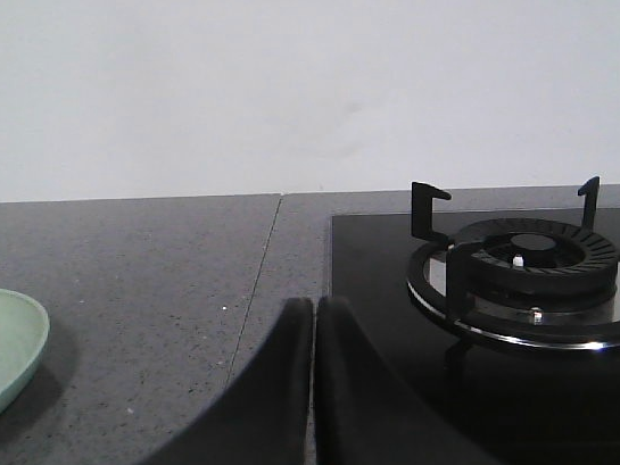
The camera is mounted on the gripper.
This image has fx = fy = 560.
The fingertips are 13.5 cm off the counter.
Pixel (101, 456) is 0.0 cm above the counter.
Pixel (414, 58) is 15.6 cm above the counter.
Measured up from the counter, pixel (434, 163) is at 3.1 cm.
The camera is 20.0 cm above the counter.
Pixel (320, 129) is 7.8 cm above the counter.
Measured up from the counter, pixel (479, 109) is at 9.4 cm.
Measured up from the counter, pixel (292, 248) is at 0.0 cm.
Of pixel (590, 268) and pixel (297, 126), pixel (297, 126) is higher.
